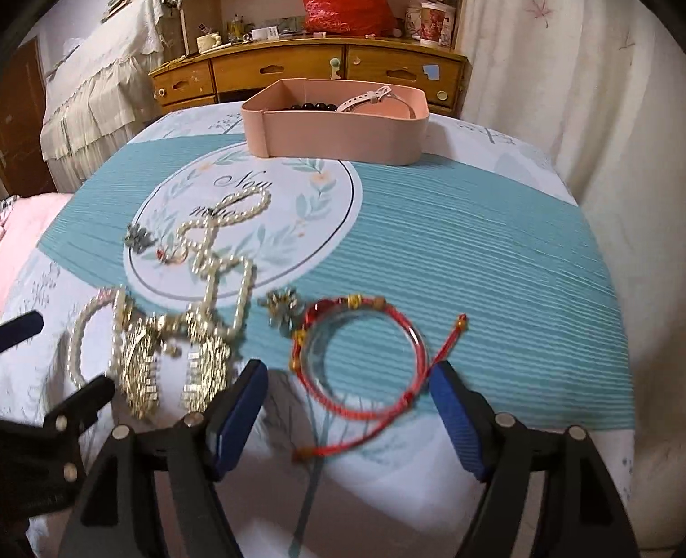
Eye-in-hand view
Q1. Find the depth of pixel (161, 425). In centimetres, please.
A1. It's roughly 10.1 centimetres from the lens.

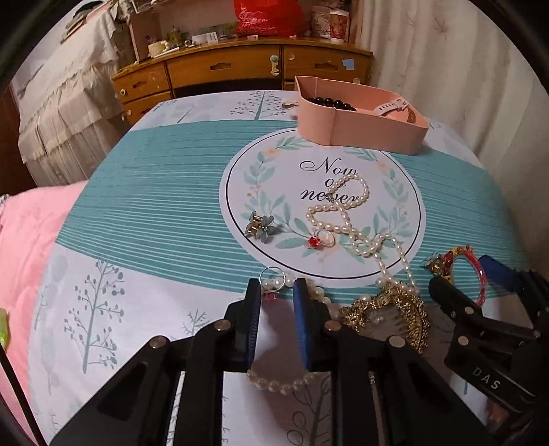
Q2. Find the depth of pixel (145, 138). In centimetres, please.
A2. It's roughly 25.7 centimetres from the lens.

